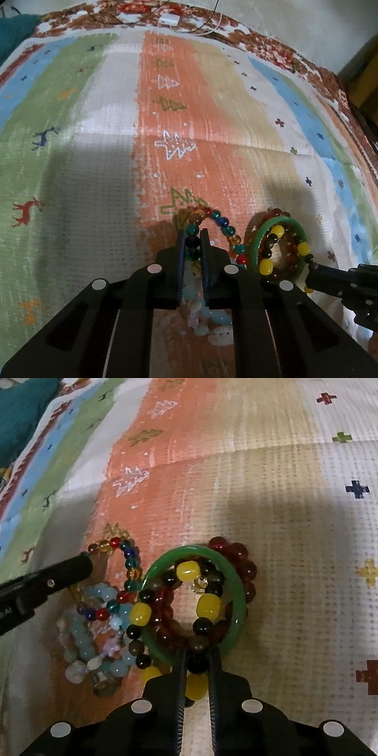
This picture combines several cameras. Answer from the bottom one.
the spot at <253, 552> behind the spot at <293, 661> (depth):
36 mm.
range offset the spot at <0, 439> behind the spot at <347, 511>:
353 mm.
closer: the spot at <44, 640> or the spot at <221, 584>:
The spot at <221, 584>.
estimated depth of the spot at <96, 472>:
274 mm.
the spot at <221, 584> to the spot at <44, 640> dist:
169 mm.
